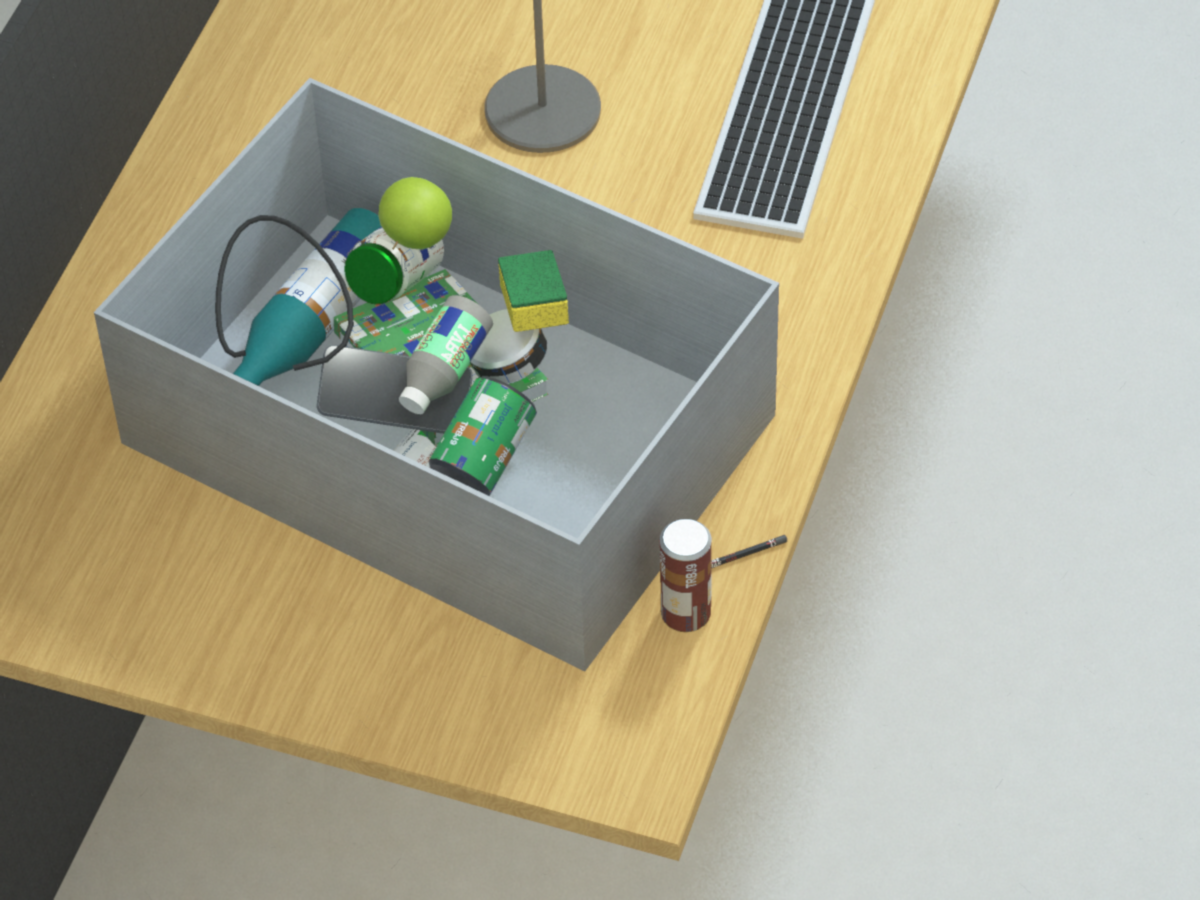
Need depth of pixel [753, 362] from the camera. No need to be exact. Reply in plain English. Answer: Roughly 3.6 m.
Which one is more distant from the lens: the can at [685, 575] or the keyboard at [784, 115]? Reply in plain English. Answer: The keyboard is farther.
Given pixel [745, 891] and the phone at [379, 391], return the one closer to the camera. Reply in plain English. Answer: The closer one is the phone at [379, 391].
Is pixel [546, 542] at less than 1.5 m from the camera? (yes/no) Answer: no
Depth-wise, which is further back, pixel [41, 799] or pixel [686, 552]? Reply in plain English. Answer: Pixel [41, 799] is the farther one.
